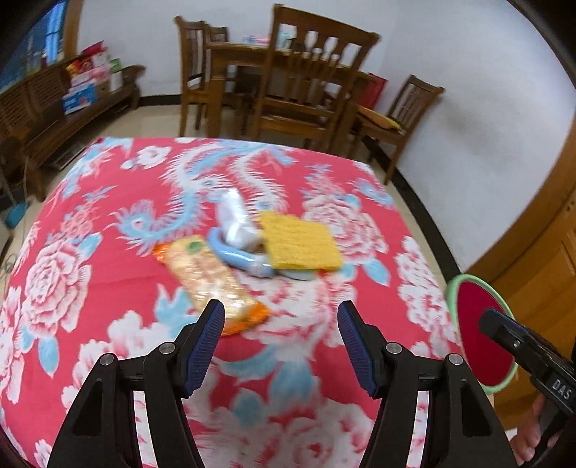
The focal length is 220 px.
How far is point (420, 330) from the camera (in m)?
0.203
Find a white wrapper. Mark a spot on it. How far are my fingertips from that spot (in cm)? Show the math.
Where the fingertips would meet: pixel (283, 304), depth ≈ 13.1 cm
White wrapper: pixel (241, 233), depth ≈ 19.6 cm
Ahead = object depth - fingertip depth = 19.6 - 13.1 = 6.5 cm
Right of the fingertips ≈ -3.8 cm
Down from the fingertips ≈ -4.7 cm
Total distance = √(ahead² + right² + down²) = √(6.5² + (-3.8)² + (-4.7)²) = 8.9 cm
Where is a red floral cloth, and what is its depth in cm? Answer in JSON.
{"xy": [280, 397], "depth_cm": 14.0}
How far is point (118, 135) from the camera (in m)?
1.325
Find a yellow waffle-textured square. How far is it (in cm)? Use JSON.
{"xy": [297, 244], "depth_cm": 20.0}
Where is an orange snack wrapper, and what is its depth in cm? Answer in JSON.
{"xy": [202, 275], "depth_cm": 16.6}
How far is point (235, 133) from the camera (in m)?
1.243
